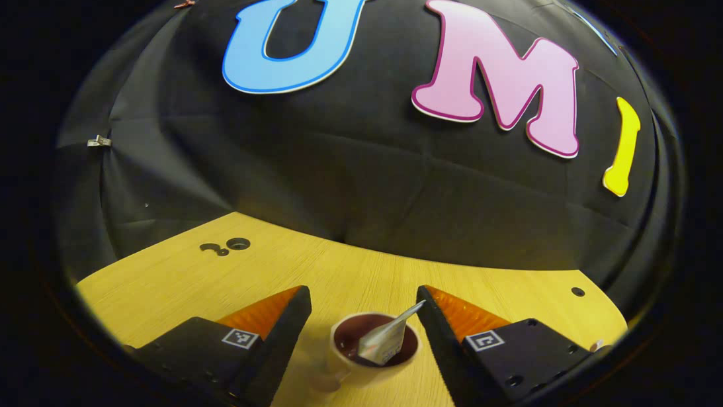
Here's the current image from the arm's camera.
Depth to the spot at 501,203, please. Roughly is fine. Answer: About 33 cm
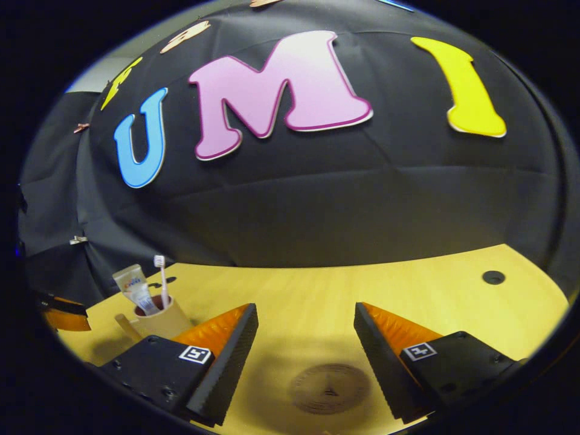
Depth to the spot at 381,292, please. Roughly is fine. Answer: About 29 cm
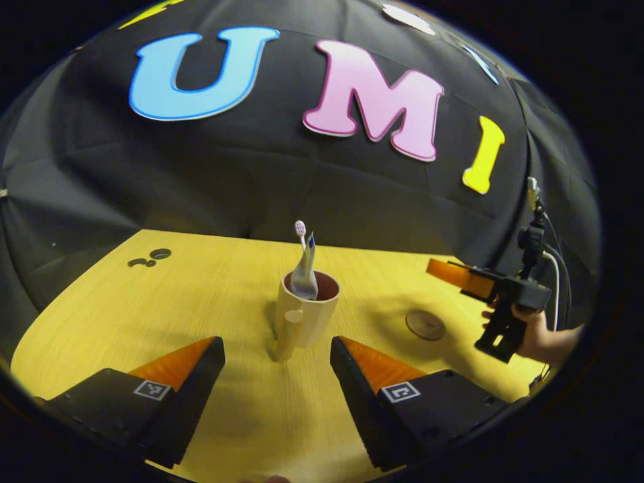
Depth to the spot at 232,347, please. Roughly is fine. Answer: About 23 cm
